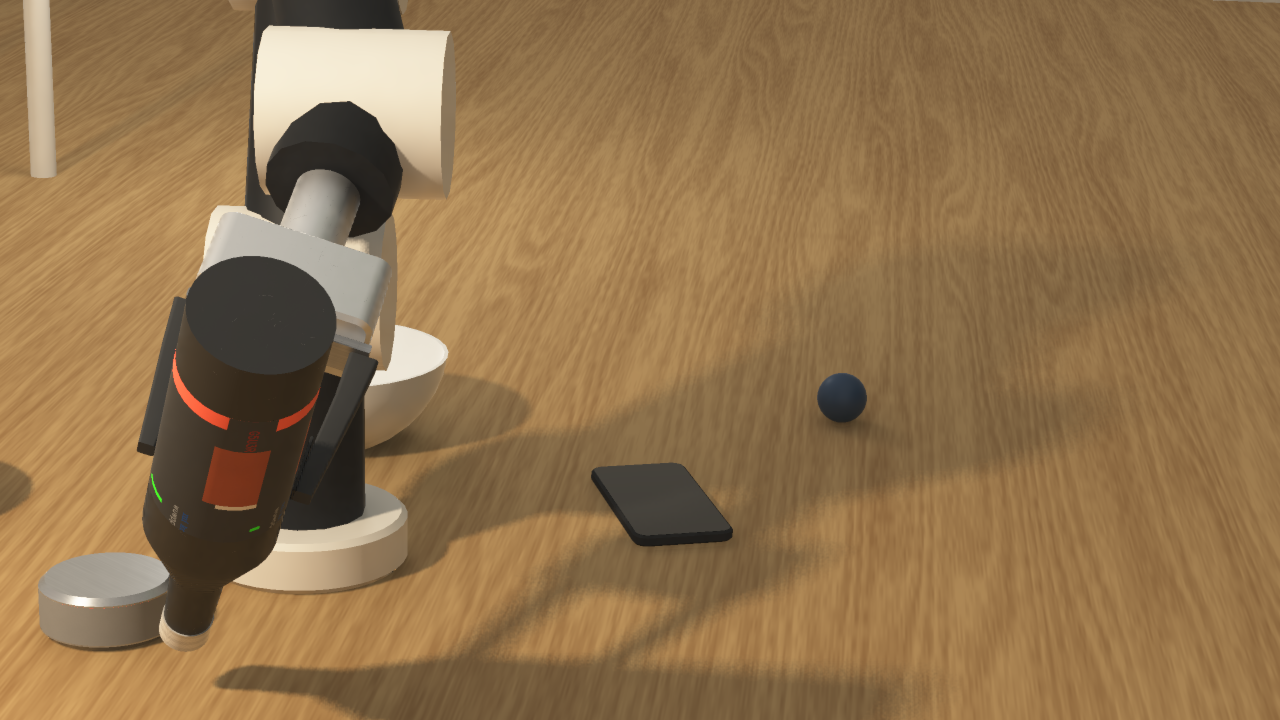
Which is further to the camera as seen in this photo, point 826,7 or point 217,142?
point 826,7

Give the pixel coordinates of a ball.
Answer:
(842, 397)

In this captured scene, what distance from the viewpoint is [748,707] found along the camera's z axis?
1.502 m

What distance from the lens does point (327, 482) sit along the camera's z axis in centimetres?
166.1

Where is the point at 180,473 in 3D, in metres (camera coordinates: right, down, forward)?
(-0.241, 0.059, 1.321)

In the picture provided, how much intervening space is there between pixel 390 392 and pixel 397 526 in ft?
0.676

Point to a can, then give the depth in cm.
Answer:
[103,601], 154.5 cm

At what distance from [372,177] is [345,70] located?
70mm

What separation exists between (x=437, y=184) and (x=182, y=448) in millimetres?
311

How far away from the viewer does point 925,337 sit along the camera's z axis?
7.426ft

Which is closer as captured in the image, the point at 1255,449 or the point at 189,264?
the point at 1255,449

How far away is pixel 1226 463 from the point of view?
1953 millimetres

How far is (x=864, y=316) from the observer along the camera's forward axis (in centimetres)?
232.4

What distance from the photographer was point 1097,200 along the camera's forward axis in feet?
9.186

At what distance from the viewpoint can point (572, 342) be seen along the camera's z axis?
2220 mm

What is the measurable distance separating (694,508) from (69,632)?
1.533ft

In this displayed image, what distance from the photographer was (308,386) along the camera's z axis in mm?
1273

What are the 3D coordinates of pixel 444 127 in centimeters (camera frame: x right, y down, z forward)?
(-12.0, -14.3, 155.2)
